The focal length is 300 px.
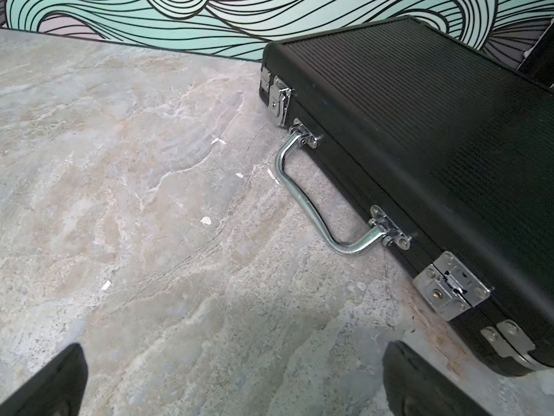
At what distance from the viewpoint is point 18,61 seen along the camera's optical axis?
32.2 cm

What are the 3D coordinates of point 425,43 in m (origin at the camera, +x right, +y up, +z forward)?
(0.151, 0.161, 0.333)

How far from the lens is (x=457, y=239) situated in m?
0.194

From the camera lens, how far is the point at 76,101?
0.967 feet

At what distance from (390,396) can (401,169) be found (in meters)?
0.144

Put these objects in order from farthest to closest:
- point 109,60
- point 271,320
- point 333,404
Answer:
point 109,60
point 271,320
point 333,404

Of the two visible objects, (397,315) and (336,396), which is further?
(397,315)

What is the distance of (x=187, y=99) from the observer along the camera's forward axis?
12.83 inches

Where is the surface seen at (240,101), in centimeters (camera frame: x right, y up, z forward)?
(-4.4, 11.6, 33.9)

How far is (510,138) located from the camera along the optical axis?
0.252m

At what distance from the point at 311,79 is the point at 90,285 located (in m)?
0.233

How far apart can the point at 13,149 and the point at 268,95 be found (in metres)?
0.257

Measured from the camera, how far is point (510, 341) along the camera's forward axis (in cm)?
18.4

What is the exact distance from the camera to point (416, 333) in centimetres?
21.5

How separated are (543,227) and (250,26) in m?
0.367

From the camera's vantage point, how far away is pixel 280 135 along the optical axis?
0.314 meters

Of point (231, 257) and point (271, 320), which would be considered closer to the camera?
point (271, 320)

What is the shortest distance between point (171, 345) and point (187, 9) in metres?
0.399

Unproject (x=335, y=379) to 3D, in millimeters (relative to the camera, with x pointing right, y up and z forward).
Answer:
(32, -93, 189)

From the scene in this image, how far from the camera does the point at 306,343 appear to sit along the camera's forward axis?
19.7 centimetres

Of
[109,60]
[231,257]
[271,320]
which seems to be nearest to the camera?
[271,320]

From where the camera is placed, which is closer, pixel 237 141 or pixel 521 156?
pixel 521 156

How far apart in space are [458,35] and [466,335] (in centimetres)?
37.1
